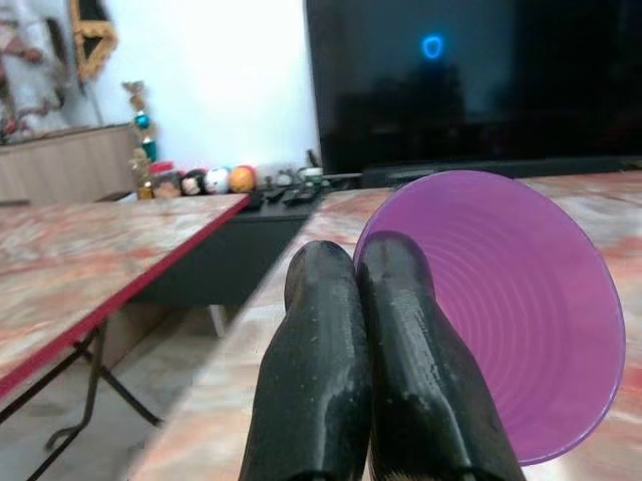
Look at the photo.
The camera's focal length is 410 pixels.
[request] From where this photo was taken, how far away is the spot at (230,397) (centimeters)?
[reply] 33.8 cm.
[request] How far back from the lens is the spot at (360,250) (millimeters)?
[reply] 104 mm.
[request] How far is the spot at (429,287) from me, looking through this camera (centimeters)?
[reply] 8.4 cm.
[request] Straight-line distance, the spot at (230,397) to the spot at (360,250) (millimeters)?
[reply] 279 mm.
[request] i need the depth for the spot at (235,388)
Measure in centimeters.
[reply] 34.8 cm.
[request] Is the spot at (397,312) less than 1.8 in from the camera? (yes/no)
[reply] No.
